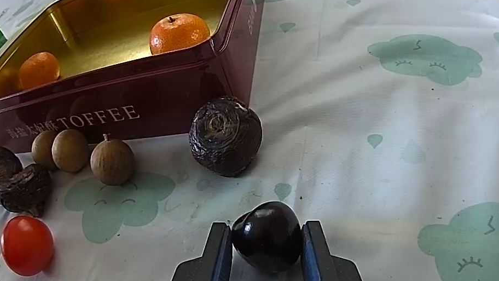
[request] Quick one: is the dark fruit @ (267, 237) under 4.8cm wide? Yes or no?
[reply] yes
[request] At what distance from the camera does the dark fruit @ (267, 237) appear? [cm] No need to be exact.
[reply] Around 11cm.
